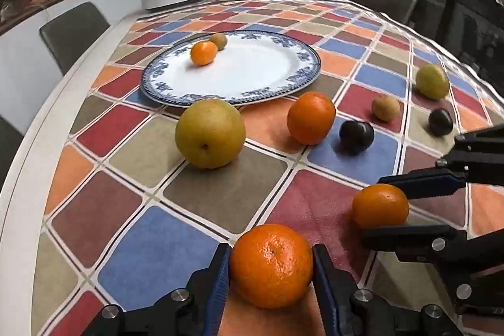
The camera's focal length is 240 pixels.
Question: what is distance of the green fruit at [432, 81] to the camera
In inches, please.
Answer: 8.9 in

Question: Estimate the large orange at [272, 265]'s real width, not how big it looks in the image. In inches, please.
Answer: 1.4 in

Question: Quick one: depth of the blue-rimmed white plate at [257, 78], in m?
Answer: 0.247 m

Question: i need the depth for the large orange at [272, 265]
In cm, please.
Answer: 9.7 cm

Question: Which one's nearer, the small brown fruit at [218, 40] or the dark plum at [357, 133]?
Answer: The dark plum

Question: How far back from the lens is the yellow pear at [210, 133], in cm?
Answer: 14.1 cm

